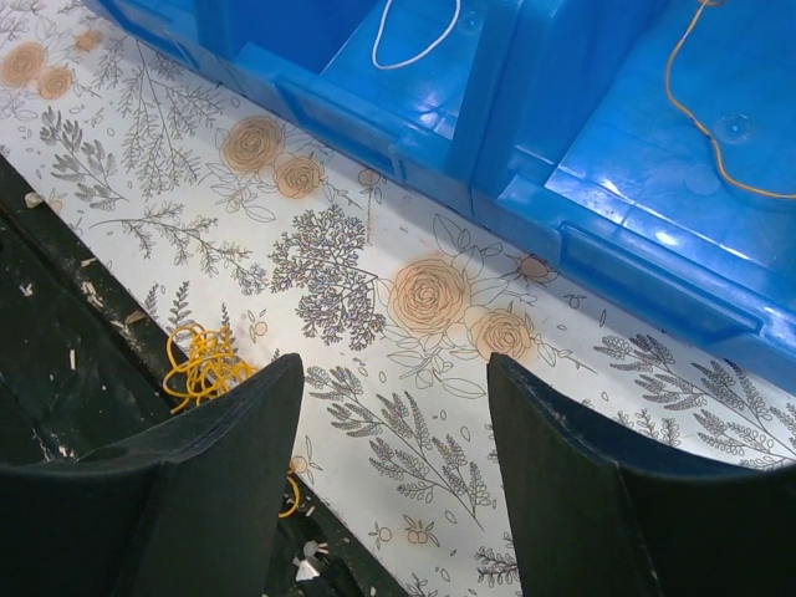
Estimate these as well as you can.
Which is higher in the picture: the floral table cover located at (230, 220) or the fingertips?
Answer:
In the picture, the floral table cover located at (230, 220) appears higher than the fingertips.
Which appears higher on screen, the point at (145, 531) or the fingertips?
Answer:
The fingertips are higher in the shot.
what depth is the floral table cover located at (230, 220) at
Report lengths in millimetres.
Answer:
Maybe 282 mm.
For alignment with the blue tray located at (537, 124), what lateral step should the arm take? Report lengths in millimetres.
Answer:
About 54 mm to the right, I think.
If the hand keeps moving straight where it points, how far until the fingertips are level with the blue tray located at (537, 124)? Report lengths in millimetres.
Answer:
90 mm.
